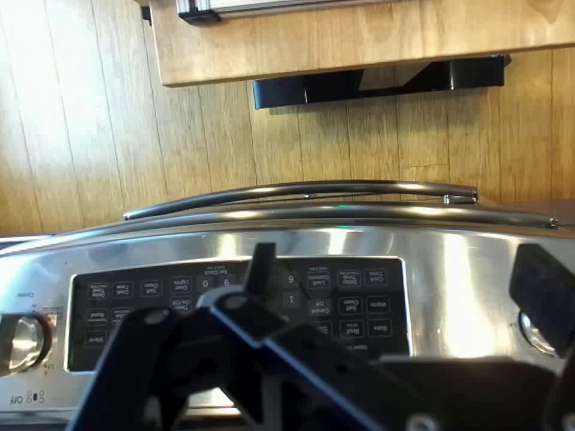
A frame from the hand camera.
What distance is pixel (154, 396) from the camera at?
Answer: 0.089 m.
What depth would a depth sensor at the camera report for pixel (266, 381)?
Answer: 0.099 m.
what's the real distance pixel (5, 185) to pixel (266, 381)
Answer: 1.591 m.
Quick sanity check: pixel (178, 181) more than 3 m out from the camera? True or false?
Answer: False.
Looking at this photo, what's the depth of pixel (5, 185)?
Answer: 1.422 m.
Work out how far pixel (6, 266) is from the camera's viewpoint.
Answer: 0.407 m.
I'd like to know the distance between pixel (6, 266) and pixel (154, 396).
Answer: 0.390 m.
